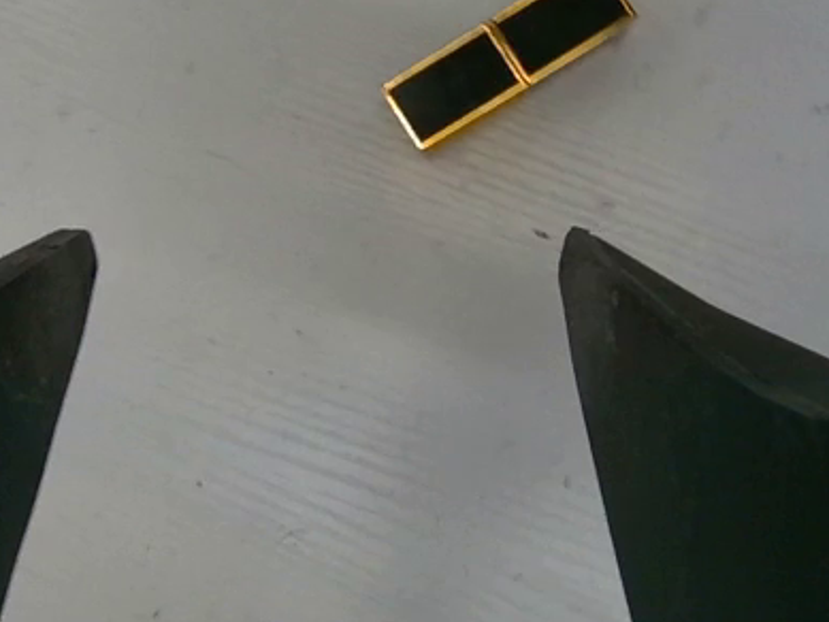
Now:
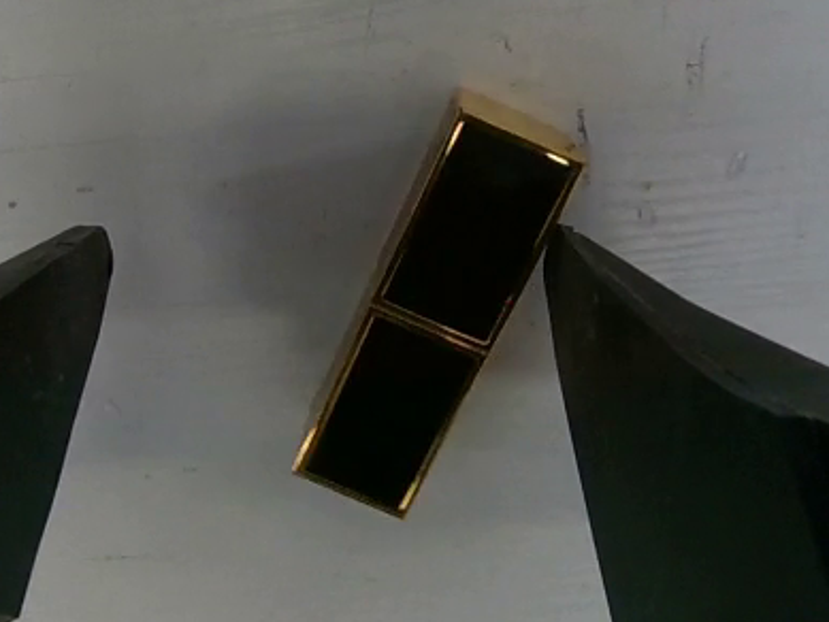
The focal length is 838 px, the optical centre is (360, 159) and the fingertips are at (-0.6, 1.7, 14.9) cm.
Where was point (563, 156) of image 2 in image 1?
[623, 0]
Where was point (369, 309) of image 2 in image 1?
[480, 29]
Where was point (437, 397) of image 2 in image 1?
[488, 92]
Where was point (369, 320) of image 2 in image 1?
[479, 32]
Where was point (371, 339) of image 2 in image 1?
[473, 43]
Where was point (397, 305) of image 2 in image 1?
[498, 31]
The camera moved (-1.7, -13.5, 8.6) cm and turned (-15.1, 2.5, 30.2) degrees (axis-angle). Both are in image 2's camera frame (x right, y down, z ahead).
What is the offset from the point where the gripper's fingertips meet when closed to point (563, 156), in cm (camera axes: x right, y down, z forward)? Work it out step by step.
Same point in image 1: (623, 0)
Lens distortion: small
Without the rotation = (623, 0) rotated by (15.1, -2.5, -30.2) degrees = (424, -351)
Shift in y = -351 - 156 = -507 px
Pixels from centre = -351 - 159 = -510 px
Depth = (focal length · move down - pixels from centre · move ahead) / shift = (838 · (-13.5) - (-510) · 8.6) / (-507) = (-11313 - (-4386)) / (-507) = -6927 / (-507) = 13.7 cm
Right of the camera = (x - centre x) · depth / focal length = (563 - 360) · 13.7 / 838 = 3.3 cm
Down from the camera = (y - centre y) · depth / focal length = (156 - 159) · 13.7 / 838 = 0.0 cm
From the fingertips = (right, down, depth) - fingertips = (3.3, 0.0, 13.7) - (-0.6, 1.7, 14.9) = (3.9, -1.7, -1.2) cm
Between the fingers? no
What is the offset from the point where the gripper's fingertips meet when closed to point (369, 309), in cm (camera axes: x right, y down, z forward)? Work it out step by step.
Same point in image 1: (480, 29)
Lens distortion: small
Without the rotation = (480, 29) rotated by (15.1, -2.5, -30.2) degrees = (304, -240)
Shift in y = -240 - 309 = -549 px
Pixels from centre = -240 - 159 = -399 px
Depth = (focal length · move down - pixels from centre · move ahead) / shift = (838 · (-13.5) - (-399) · 8.6) / (-549) = (-11313 - (-3431.4)) / (-549) = -7881.6 / (-549) = 14.4 cm
Right of the camera = (x - centre x) · depth / focal length = (369 - 360) · 14.4 / 838 = 0.2 cm
Down from the camera = (y - centre y) · depth / focal length = (309 - 159) · 14.4 / 838 = 2.6 cm
From the fingertips = (right, down, depth) - fingertips = (0.2, 2.6, 14.4) - (-0.6, 1.7, 14.9) = (0.8, 0.9, -0.5) cm
Between the fingers? yes
